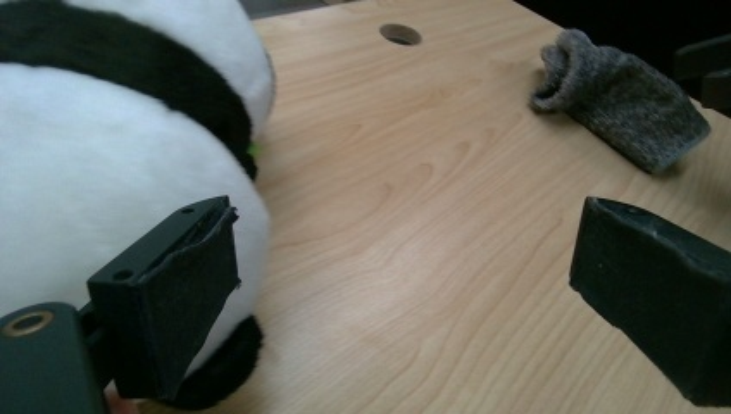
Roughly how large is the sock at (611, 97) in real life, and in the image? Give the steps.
Physical size ≈ 15.1 cm
Endpoints: (542, 59), (696, 144)
Size in the image = √((696 − 542)² + (144 − 59)²) = 176 px
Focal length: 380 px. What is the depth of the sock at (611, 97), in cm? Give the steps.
Distance from the camera = focal length × physical size / size in the image = 380 × 15.1 / 176 = 32.6 cm
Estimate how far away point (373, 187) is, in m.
0.263
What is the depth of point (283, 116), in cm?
29.5
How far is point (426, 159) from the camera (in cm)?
29.1
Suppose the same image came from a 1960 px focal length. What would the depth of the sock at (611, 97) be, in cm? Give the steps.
Distance from the camera = focal length × physical size / size in the image = 1960 × 15.1 / 176 = 168.2 cm
